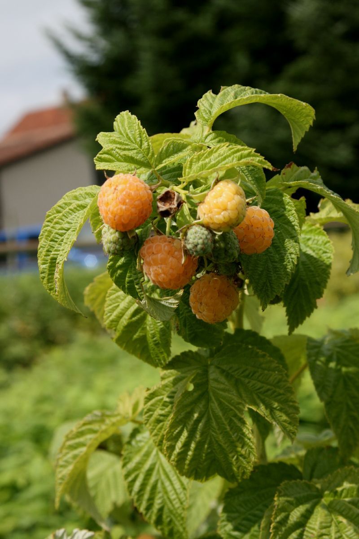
lens-to-surface at x=238, y=379 distance:
0.36m
depth reading for the orange raspberry at x=124, y=202:
0.29m
closer to viewer the green leaf at x=219, y=405 vs the raspberry cluster at x=186, y=243:
The raspberry cluster
